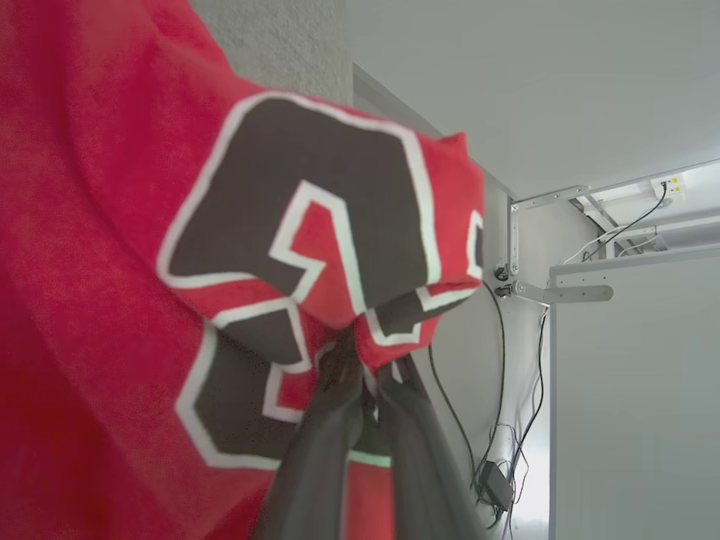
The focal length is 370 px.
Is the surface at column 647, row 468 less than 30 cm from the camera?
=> Nope.
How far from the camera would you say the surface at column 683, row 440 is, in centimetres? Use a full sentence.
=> The surface at column 683, row 440 is at a depth of 70.2 cm.
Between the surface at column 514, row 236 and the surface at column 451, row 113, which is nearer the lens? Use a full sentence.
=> Of the surface at column 451, row 113 and the surface at column 514, row 236, nearest the camera position is the surface at column 451, row 113.
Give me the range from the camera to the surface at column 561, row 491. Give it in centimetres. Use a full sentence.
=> Seen from the camera, the surface at column 561, row 491 lies at a depth of 80.6 cm.
